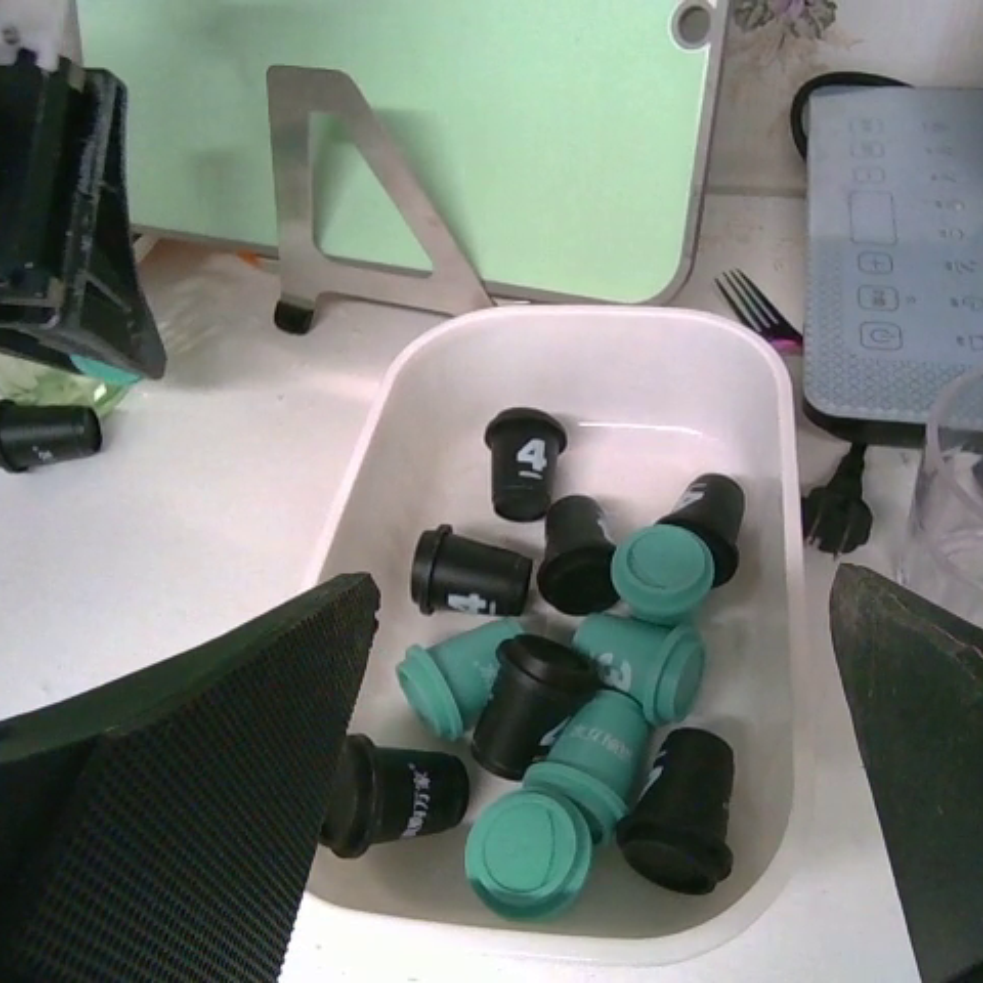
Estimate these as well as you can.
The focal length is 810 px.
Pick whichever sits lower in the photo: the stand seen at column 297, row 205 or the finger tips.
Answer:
the finger tips
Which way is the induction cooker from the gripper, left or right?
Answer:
right
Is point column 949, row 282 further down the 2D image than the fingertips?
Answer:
no
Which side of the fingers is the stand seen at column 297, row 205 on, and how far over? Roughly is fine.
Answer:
left 14 centimeters
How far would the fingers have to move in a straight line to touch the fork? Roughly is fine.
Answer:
roughly 31 centimeters
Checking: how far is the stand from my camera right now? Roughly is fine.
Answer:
roughly 38 centimeters
